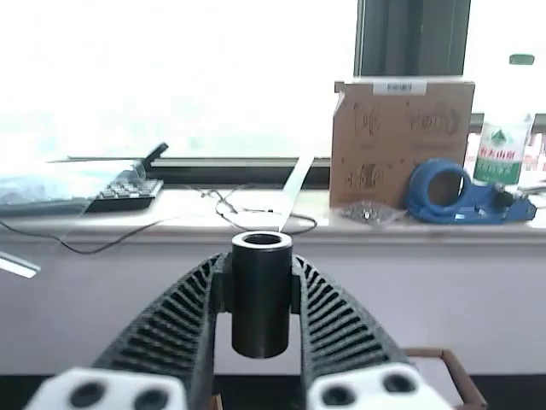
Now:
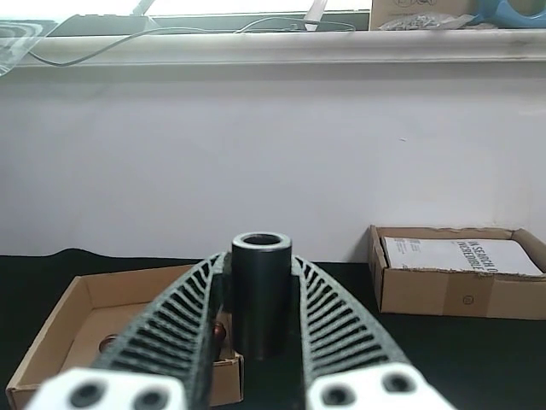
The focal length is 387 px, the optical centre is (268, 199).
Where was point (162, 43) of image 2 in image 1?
[170, 229]
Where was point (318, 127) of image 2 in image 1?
hidden
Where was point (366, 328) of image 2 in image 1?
on the gripper
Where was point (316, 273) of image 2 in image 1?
on the gripper
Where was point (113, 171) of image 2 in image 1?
[124, 307]
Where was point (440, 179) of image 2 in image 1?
[387, 311]
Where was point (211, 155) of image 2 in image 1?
hidden
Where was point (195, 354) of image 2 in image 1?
on the gripper
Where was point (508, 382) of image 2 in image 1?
out of view
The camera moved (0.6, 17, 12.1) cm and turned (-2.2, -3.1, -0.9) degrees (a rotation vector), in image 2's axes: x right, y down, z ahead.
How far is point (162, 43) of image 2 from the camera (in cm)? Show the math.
In image 1: (170, 229)
Lens distortion: small
Corrected for the turn = (170, 229) rotated by (2.2, 3.1, 0.9) degrees = (192, 212)
Parallax in y = 212 - 43 = 169 px
Pixels from centre = 212 - 199 = 13 px
Depth = (focal length · move down - pixels from centre · move ahead) / parallax = (387 · 17 - 13 · 12.1) / 169 = (6579 - 157.3) / 169 = 6421.7 / 169 = 38.0 cm
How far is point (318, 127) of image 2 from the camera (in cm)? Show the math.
In image 1: hidden, so can't triangulate
Depth ≈ 44.2 cm
